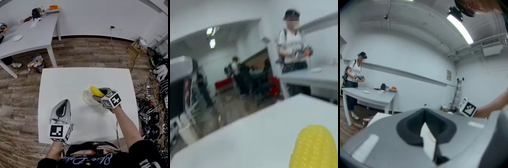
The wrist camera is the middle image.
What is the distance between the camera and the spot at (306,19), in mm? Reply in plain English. Measured from the camera, the spot at (306,19) is 1829 millimeters away.
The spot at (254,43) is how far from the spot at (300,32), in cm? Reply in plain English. The distance of the spot at (300,32) from the spot at (254,43) is about 314.1 centimeters.
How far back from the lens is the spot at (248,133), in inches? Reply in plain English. The spot at (248,133) appears at a camera distance of 14.0 inches.
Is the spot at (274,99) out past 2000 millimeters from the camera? Yes
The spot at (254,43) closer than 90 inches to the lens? No
